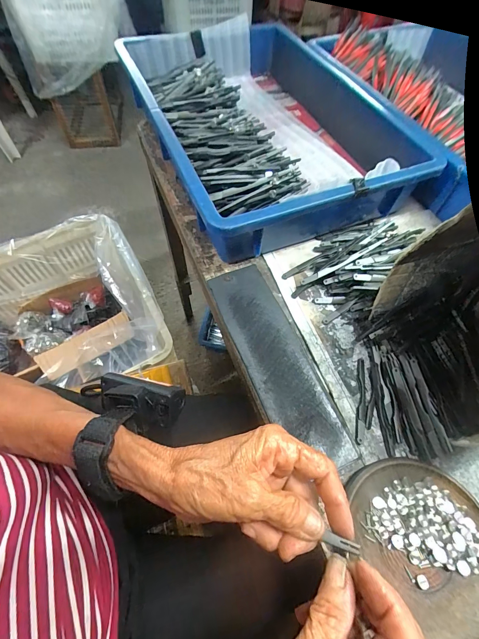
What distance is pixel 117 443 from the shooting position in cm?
20.6

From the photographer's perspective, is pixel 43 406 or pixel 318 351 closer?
pixel 43 406

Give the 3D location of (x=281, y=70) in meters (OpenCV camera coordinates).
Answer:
(0.073, -0.438, 0.538)

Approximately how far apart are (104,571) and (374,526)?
227 millimetres

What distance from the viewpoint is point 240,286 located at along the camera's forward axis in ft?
1.075

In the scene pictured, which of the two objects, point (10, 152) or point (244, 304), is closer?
point (244, 304)

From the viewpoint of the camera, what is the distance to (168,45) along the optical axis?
1.456ft

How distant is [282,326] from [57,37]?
48.00 inches

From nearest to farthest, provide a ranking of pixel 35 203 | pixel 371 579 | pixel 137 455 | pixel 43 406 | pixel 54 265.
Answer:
1. pixel 371 579
2. pixel 137 455
3. pixel 43 406
4. pixel 54 265
5. pixel 35 203

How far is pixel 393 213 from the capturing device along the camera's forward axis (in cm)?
40.3

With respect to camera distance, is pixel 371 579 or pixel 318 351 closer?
pixel 371 579

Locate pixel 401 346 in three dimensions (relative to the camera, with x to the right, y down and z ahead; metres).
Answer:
(0.153, 0.026, 0.289)

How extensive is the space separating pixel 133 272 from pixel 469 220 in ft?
2.041

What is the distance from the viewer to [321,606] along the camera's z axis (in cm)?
16.2

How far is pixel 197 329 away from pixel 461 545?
2.757 feet

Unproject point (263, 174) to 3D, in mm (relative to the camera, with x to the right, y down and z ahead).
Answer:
(25, -152, 322)

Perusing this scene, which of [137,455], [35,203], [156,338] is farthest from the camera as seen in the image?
[35,203]

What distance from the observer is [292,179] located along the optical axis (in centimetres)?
32.0

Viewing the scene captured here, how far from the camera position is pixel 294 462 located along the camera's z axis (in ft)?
0.642

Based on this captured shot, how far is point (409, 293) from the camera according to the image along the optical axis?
11.70 inches

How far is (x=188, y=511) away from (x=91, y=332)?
27.06 inches

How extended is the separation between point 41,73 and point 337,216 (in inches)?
49.61

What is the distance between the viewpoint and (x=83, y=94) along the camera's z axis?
1178 mm
